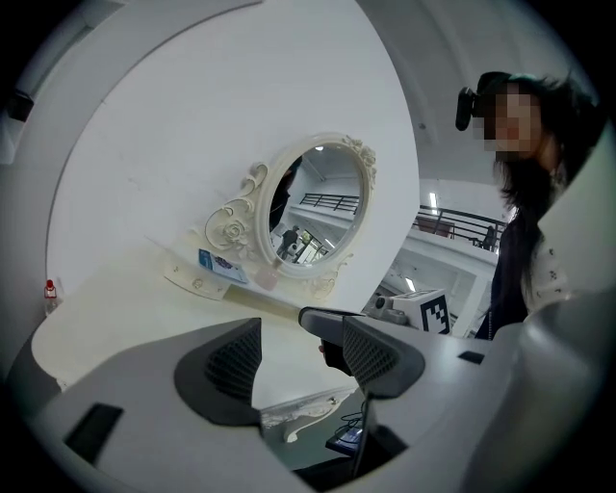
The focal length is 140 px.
Range to the bottle at [268, 278]? Tell me briefly.

Roughly 18.1 inches.

Farther one, pixel [312, 114] or pixel [429, 249]? Tell me briefly.

Pixel [429, 249] is further away.

I'm trying to figure out if pixel [217, 185] or pixel [358, 360] is closer to the camera. Which? Tell me briefly.

Pixel [358, 360] is closer.

Depth of pixel [372, 339] from the viewer? Tell me briefly.

Approximately 2.5 inches.

Please verify whether the lens is less than 10 inches from pixel [218, 161]. (Y/N)

N.

How much distance separates the camera from pixel [419, 207]? Tell me briefly.

Around 47.3 inches.

